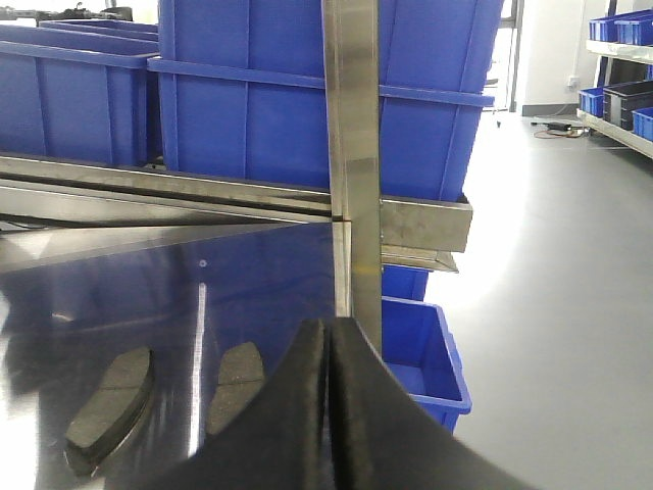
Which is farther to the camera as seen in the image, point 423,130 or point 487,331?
point 487,331

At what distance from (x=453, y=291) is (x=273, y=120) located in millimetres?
1599

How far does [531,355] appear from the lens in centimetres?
170.8

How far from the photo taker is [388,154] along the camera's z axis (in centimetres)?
71.7

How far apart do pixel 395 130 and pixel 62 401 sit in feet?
1.690

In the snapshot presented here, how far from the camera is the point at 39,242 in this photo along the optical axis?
2.070 feet

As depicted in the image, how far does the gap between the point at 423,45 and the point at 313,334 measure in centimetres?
61.7

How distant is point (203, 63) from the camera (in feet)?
2.233

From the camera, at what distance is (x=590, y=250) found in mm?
2434

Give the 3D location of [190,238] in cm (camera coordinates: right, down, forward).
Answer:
(-16.7, 1.1, 62.2)

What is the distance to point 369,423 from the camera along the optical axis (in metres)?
0.075

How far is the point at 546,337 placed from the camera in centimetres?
180.2

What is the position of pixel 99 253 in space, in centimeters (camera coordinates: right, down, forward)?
(-26.3, 2.8, 59.1)

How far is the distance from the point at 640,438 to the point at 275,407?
64.17 inches

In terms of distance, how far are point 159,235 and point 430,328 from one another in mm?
789

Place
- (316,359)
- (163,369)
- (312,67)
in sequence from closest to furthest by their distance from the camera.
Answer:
(316,359), (163,369), (312,67)

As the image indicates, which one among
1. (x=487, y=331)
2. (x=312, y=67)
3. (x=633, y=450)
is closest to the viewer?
(x=312, y=67)

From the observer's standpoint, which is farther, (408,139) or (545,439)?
(545,439)

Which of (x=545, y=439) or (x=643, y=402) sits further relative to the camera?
(x=643, y=402)

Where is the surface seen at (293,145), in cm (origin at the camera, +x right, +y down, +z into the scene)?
(-4.6, -12.0, 71.6)

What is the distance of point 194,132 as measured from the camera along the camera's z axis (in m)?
0.721

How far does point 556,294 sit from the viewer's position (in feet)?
6.799

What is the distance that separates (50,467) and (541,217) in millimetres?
2895
